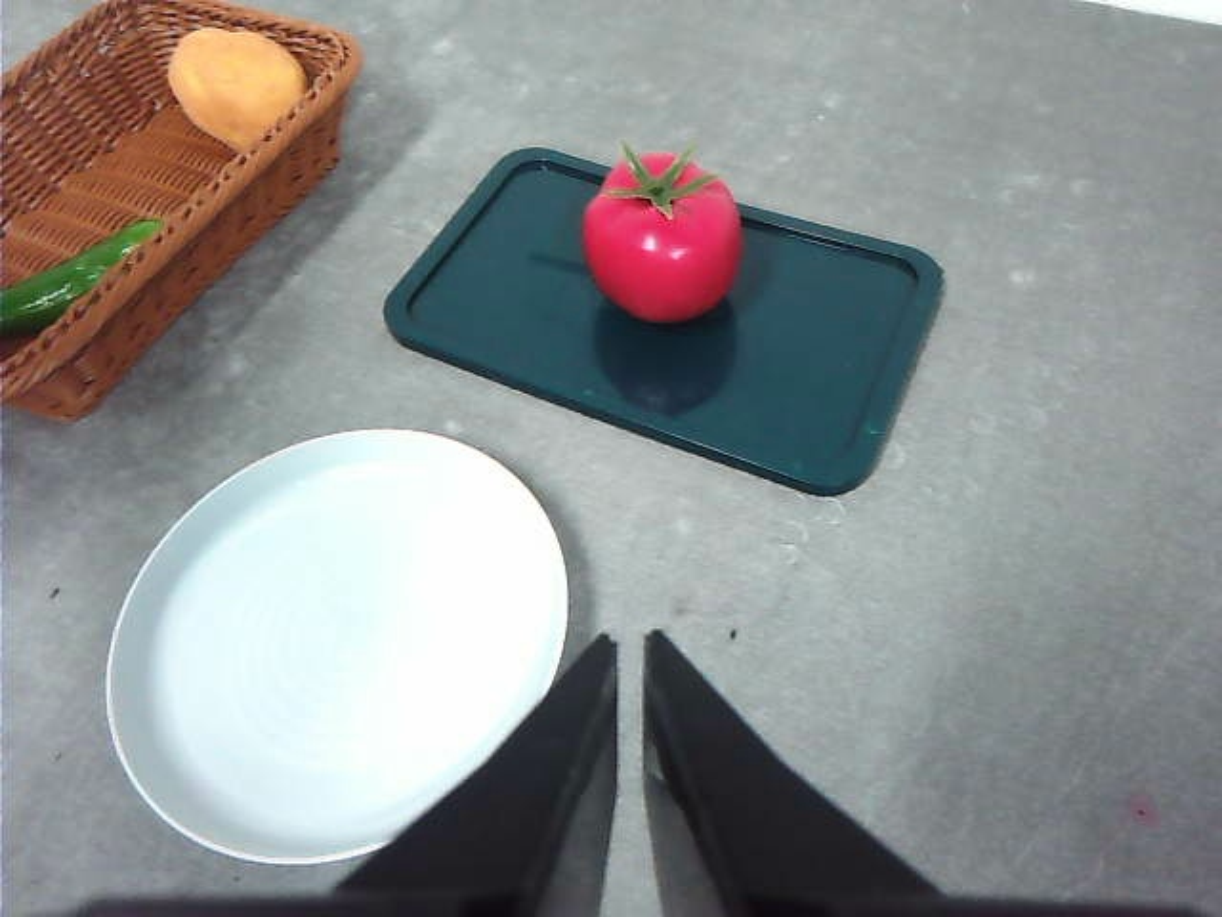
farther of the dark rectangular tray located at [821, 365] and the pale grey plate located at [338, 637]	the dark rectangular tray
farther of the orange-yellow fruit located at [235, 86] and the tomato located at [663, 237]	the orange-yellow fruit
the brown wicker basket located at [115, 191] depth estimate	52.7 cm
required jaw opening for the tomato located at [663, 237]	7.6 cm
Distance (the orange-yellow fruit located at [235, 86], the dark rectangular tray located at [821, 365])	35.6 cm
